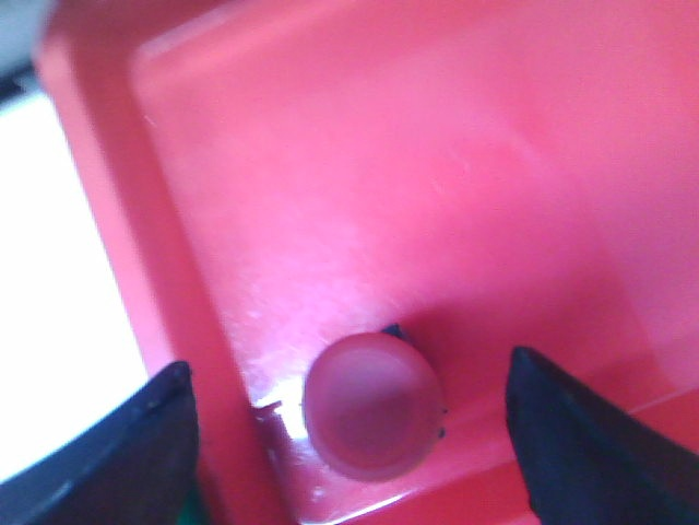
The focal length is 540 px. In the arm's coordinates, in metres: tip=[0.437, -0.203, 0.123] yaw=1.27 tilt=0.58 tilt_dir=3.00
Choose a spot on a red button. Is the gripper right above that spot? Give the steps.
Red button: at (372, 406)
Where the gripper would land: (368, 392)
Offset right in the image ≈ 0.001 m
Offset up in the image ≈ -0.003 m
Image right, in the arm's axes = (cos(yaw), sin(yaw)) = (cos(1.27), sin(1.27)) = (0.296, 0.955)
Image up, in the arm's axes = (-sin(yaw), cos(yaw)) = (-0.955, 0.296)
Move = offset right · image right + offset up · image up = 0.001 · (0.296, 0.955) + (-0.003) · (-0.955, 0.296) = (0.003, 0.000) m
Target = tip + move = (0.437, -0.203) + (0.003, 0.000) = (0.440, -0.203) m
Length of the move = √(0.003² + 0.000²) = 0.003 m
Lined up (within 0.02 m)? 0.003 < 0.02, so yes
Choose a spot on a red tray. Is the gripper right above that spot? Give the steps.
Red tray: at (459, 164)
Where the gripper would land: (368, 392)
Offset right in the image ≈ 0.034 m
Offset up in the image ≈ 0.087 m
Image right, in the arm's axes = (cos(yaw), sin(yaw)) = (cos(1.27), sin(1.27)) = (0.296, 0.955)
Image up, in the arm's axes = (-sin(yaw), cos(yaw)) = (-0.955, 0.296)
Move = offset right · image right + offset up · image up = 0.034 · (0.296, 0.955) + 0.087 · (-0.955, 0.296) = (-0.073, 0.058) m
Target = tip + move = (0.437, -0.203) + (-0.073, 0.058) = (0.364, -0.145) m
Length of the move = √((-0.073)² + 0.058²) = 0.093 m
Lined up (within 0.02 m)? 0.093 ≥ 0.02, so no
